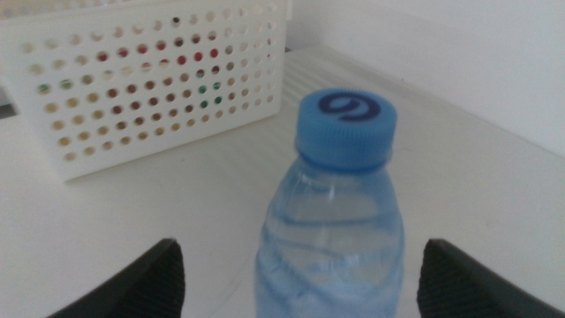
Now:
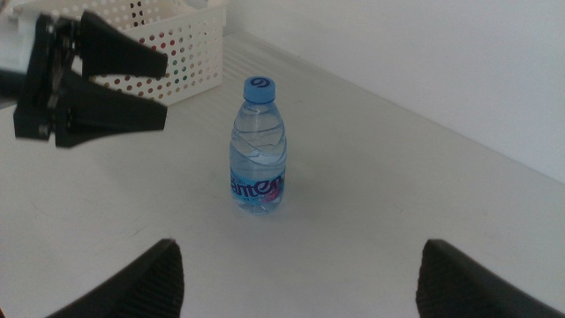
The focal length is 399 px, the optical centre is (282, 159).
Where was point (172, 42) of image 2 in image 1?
[196, 38]
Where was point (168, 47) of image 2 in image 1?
[188, 45]
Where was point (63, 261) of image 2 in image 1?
out of view
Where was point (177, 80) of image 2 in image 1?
[204, 103]
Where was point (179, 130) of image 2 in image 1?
[194, 185]
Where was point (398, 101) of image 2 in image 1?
out of view
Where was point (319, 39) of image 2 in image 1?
[441, 50]
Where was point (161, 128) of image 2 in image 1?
moved
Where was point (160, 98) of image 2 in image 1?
[174, 130]
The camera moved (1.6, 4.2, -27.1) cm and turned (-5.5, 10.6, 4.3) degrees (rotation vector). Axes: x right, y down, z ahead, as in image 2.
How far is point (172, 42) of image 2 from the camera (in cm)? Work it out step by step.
Match in image 1: (196, 38)
Lens distortion: small
Without the rotation = (196, 38) rotated by (5.5, -10.6, -4.3) degrees = (98, -4)
Shift in x = 98 - 172 = -74 px
Pixels from centre = 98 - 282 = -184 px
Depth = (focal length * move right - pixels from centre * move ahead) / shift = (399 * 1.6 - (-184) * (-27.1)) / (-74) = (638.4 - 4986.4) / (-74) = -4348 / (-74) = 58.8 cm
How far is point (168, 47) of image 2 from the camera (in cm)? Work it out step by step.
Match in image 1: (188, 45)
Lens distortion: small
Without the rotation = (188, 45) rotated by (5.5, -10.6, -4.3) degrees = (90, 4)
Shift in x = 90 - 168 = -78 px
Pixels from centre = 90 - 282 = -192 px
Depth = (focal length * move right - pixels from centre * move ahead) / shift = (399 * 1.6 - (-192) * (-27.1)) / (-78) = (638.4 - 5203.2) / (-78) = -4564.8 / (-78) = 58.5 cm
